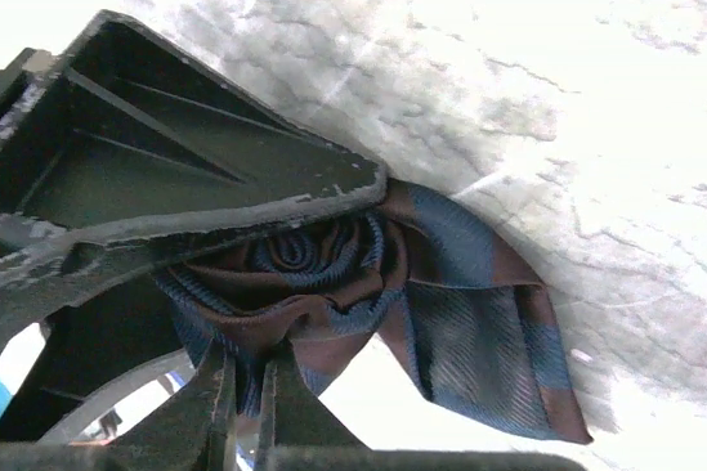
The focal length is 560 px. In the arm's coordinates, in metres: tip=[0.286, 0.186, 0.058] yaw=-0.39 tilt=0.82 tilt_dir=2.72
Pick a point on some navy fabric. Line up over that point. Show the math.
Navy fabric: at (399, 272)
Spot straight below the gripper: (381, 255)
Offset right in the image ≈ 0.017 m
Offset up in the image ≈ 0.018 m (measured parallel to the ground, though from here the point appears below the landing spot)
Image right, in the arm's axes = (cos(yaw), sin(yaw)) = (cos(-0.39), sin(-0.39)) = (0.925, -0.380)
Image up, in the arm's axes = (-sin(yaw), cos(yaw)) = (0.380, 0.925)
Move = offset right × image right + offset up × image up = 0.017 × (0.925, -0.380) + 0.018 × (0.380, 0.925) = (0.023, 0.010) m
New position = tip + move = (0.286, 0.186) + (0.023, 0.010) = (0.309, 0.196) m
Length of the move = √(0.023² + 0.010²) = 0.025 m
Already lined up (within 0.02 m)? 0.025 ≥ 0.02, so no
